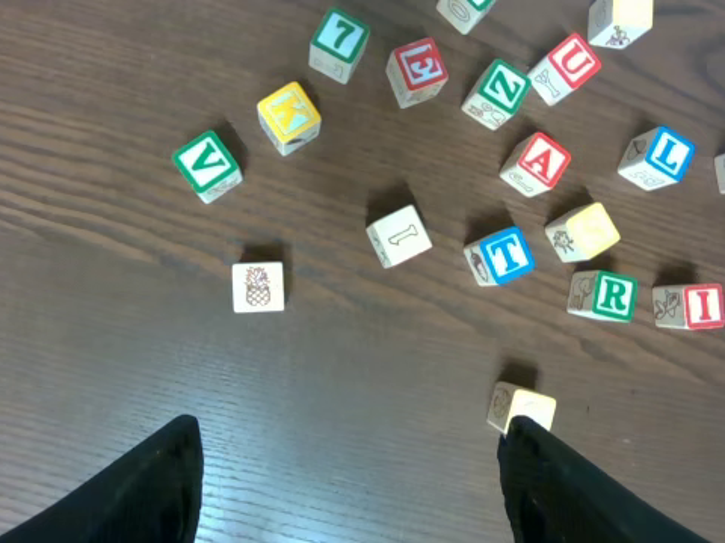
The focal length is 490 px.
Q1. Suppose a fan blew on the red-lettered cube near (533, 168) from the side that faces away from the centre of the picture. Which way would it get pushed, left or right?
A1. left

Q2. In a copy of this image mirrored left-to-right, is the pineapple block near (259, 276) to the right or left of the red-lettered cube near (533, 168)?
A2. right

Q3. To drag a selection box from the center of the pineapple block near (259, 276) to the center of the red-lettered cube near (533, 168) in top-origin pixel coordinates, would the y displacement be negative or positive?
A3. negative

